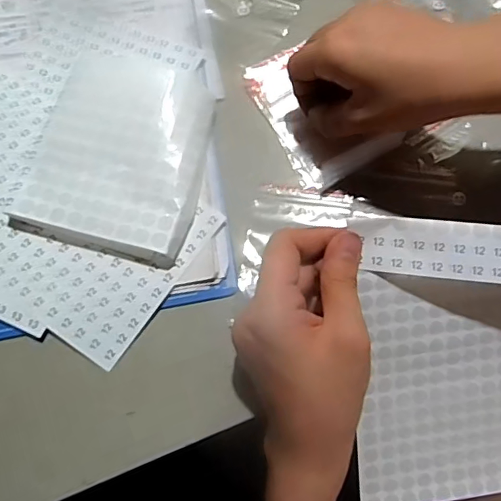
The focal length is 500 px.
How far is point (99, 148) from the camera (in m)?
0.33
